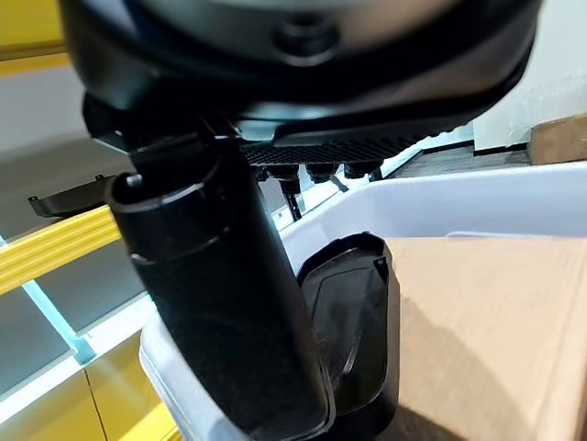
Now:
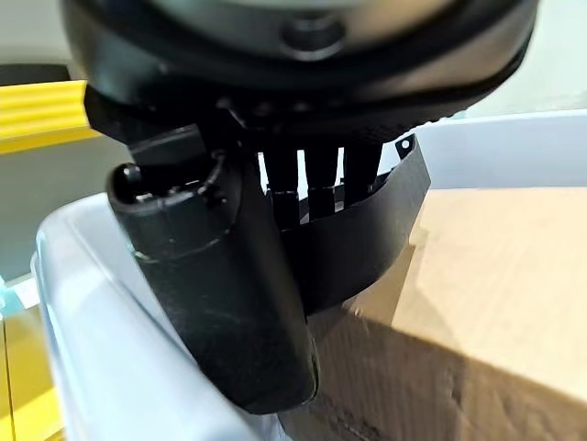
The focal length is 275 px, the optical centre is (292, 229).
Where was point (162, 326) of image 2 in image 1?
hidden
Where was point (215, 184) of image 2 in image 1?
on the gripper
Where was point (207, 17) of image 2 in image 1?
on the gripper
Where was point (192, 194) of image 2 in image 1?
on the gripper
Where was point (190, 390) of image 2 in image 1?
out of view
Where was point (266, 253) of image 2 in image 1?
on the gripper
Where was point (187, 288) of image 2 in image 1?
on the gripper
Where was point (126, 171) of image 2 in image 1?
on the gripper
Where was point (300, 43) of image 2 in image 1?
on the gripper
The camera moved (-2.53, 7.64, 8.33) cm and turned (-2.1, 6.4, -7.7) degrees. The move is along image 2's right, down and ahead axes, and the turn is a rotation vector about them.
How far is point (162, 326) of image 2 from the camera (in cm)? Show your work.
Match in image 1: hidden, so can't triangulate
Depth ≈ 9.4 cm
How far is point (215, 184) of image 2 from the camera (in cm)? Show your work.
Match in image 1: it moves with the camera, so can't triangulate
Depth ≈ 5.6 cm
